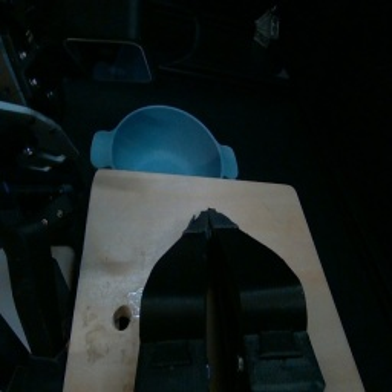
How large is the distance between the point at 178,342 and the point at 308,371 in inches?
1.46

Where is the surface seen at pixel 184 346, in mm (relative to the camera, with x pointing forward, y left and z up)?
(71, 3, -34)

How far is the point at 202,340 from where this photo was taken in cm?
7.2

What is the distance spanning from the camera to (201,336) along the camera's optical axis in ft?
0.236

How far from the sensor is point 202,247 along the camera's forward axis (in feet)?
0.330

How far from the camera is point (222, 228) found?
0.375 feet

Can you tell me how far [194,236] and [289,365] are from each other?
0.054 metres

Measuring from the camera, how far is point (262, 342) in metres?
0.071

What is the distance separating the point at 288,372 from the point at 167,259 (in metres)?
0.048

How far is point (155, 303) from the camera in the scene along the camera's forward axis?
0.237 ft

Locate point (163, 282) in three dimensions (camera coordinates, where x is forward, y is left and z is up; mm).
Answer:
(79, 10, -21)

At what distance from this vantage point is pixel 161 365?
6.8cm

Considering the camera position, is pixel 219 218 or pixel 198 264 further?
pixel 219 218

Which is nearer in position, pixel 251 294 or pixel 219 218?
pixel 251 294

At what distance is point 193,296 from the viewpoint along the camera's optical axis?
0.074 meters
